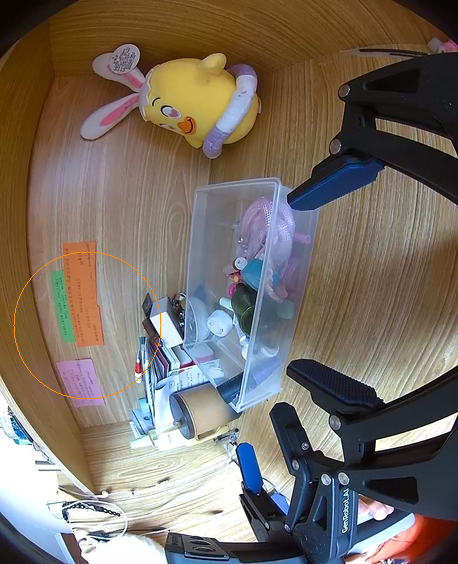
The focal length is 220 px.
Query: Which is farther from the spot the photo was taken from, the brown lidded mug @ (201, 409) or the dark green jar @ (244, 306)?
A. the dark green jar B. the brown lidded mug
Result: B
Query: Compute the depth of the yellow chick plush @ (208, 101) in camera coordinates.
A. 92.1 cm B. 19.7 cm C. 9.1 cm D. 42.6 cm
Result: B
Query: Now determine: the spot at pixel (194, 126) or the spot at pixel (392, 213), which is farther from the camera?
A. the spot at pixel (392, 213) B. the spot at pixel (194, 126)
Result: B
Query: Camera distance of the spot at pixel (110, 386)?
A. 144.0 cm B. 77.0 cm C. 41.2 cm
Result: C
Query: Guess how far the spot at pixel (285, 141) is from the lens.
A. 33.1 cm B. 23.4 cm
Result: B
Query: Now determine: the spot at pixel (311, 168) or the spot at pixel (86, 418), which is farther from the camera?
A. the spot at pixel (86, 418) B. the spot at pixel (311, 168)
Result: A
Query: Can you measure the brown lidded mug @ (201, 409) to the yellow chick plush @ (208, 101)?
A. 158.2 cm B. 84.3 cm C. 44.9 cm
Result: C
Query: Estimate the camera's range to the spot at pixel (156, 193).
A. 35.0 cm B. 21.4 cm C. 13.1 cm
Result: A
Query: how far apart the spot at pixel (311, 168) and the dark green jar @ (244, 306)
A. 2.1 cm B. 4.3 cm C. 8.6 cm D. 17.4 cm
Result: D
